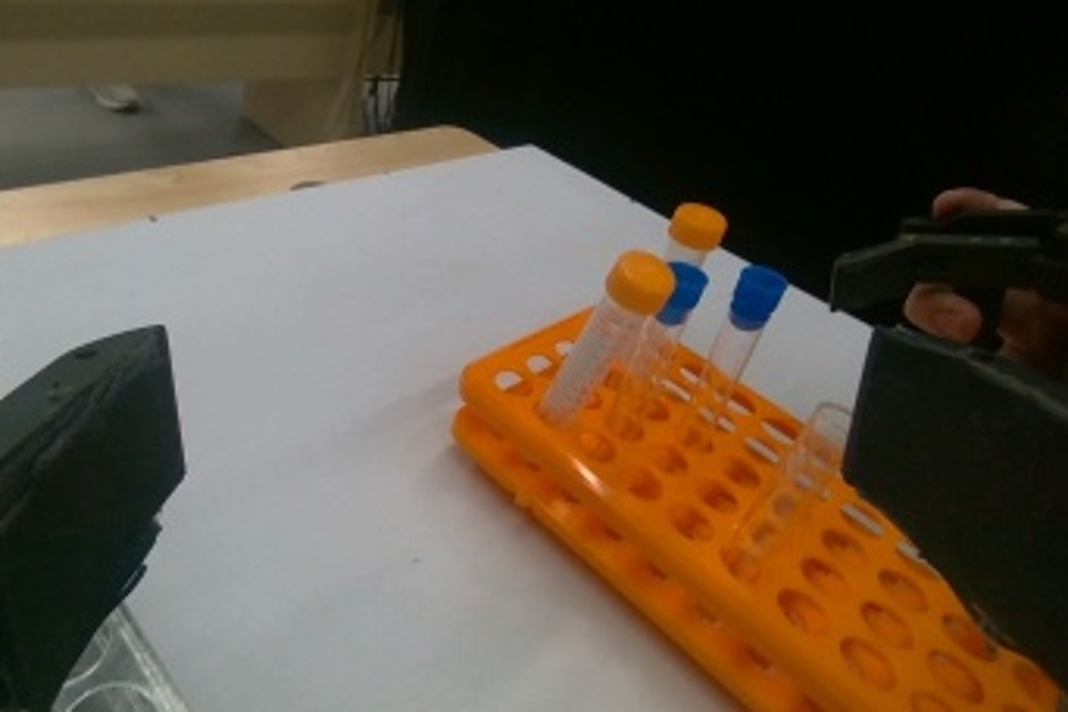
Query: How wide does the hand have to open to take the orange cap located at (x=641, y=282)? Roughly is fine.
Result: around 20 millimeters
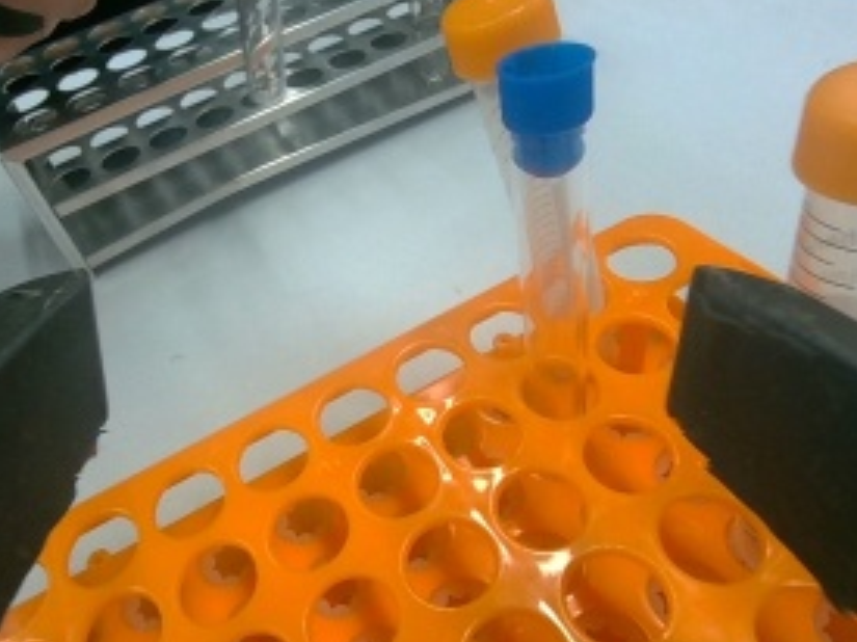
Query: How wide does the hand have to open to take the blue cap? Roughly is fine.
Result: around 15 millimeters
